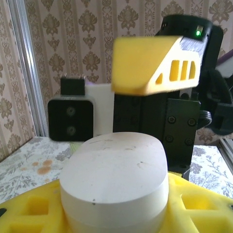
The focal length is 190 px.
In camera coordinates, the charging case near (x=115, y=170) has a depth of 6.5 cm.
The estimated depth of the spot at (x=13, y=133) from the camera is 69.2 cm.
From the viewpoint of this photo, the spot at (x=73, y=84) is 16.9 cm away.
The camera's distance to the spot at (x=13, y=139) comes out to 69.5 cm.
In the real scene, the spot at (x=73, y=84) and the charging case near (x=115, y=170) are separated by 12.1 cm, point to point.
